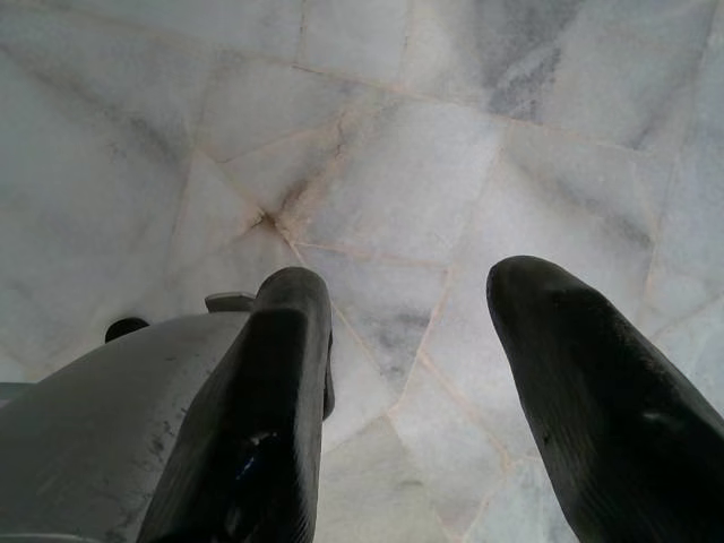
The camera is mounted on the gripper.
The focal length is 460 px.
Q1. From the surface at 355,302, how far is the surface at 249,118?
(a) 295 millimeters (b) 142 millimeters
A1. (a) 295 millimeters

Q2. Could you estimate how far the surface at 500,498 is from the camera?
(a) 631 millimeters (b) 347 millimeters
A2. (a) 631 millimeters

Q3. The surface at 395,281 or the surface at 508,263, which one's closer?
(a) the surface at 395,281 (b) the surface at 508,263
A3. (b) the surface at 508,263

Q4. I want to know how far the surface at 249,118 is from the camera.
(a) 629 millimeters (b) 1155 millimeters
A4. (a) 629 millimeters

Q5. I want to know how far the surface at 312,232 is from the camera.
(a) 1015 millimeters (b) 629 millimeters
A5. (b) 629 millimeters

